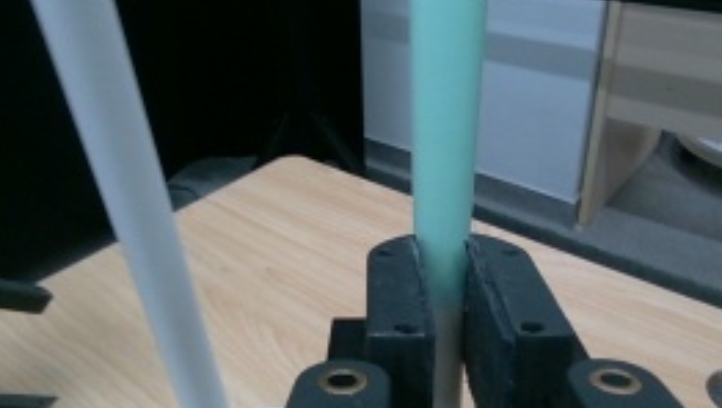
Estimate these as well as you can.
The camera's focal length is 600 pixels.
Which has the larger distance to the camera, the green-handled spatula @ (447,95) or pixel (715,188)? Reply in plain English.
Checking the green-handled spatula @ (447,95) against pixel (715,188), the farther from the camera turns out to be pixel (715,188).
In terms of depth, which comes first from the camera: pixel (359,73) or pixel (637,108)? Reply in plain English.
Between pixel (359,73) and pixel (637,108), the one more in the foreground is pixel (637,108).
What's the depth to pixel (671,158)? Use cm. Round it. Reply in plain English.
The camera sees pixel (671,158) at a depth of 199 cm.
